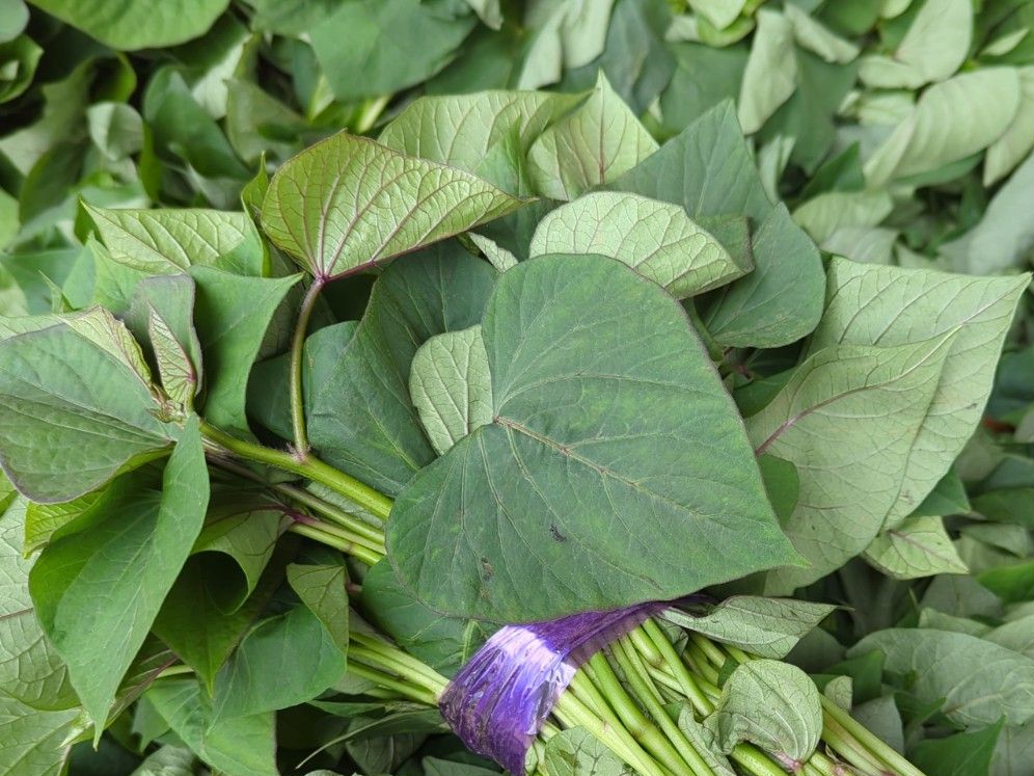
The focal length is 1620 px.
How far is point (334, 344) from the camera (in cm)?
42.3
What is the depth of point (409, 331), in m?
0.429
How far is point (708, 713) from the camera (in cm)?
41.7
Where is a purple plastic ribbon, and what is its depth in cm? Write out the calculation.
Location: (528, 679)
Edge pixels: (459, 737), (668, 603)
Size in pixels = √((668 - 459)² + (737 - 603)²) = 248 px
Actual size ≈ 6.5 cm
Depth = focal length × actual size / size in pixels = 1620 × 6.5 / 248 = 42.5 cm
